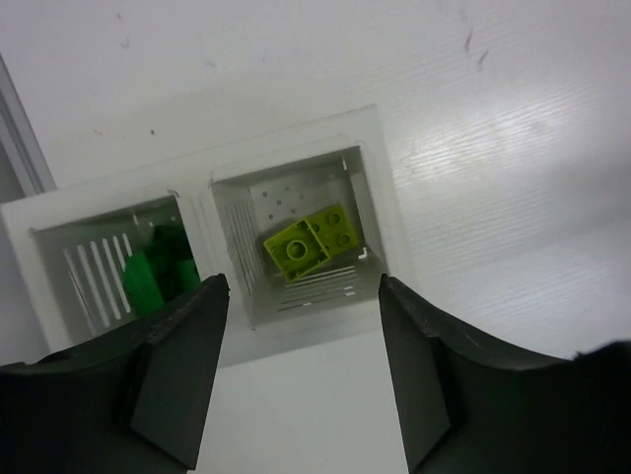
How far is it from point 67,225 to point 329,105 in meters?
0.20

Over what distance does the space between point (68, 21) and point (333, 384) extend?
361 millimetres

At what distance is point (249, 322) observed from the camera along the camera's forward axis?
19.1 centimetres

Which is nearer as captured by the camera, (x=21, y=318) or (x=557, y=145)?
(x=557, y=145)

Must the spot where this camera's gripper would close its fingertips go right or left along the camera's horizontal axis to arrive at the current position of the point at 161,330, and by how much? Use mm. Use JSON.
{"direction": "left", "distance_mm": 31}

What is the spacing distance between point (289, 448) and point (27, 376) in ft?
1.09

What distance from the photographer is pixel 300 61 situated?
299 mm

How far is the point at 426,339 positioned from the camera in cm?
8.7

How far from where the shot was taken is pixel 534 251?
1.038ft

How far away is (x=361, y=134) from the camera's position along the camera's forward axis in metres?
0.18

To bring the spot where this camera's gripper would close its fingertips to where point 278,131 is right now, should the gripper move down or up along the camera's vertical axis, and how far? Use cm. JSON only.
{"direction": "up", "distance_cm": 6.7}

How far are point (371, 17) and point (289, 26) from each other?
63 millimetres

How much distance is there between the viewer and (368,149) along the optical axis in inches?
7.05

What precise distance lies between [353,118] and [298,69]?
148mm

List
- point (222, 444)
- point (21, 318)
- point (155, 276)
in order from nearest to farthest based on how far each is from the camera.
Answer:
point (155, 276)
point (222, 444)
point (21, 318)

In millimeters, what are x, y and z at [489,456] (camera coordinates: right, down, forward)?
(28, 36, 63)

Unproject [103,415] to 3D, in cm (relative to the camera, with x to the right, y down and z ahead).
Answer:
(-3.7, 3.0, 6.6)

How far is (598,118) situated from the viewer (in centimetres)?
30.3

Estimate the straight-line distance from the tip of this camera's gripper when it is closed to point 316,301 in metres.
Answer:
0.06

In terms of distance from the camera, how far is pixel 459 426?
0.224 ft

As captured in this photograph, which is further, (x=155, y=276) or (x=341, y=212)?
(x=341, y=212)

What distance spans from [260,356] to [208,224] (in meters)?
0.07

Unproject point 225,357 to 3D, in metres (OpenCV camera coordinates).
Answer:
(-0.047, 0.060, 0.194)

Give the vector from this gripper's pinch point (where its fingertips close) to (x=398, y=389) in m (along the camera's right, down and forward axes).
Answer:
(0.031, 0.029, -0.030)

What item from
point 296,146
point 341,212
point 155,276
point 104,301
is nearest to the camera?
point 296,146

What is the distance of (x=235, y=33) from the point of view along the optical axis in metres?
0.30
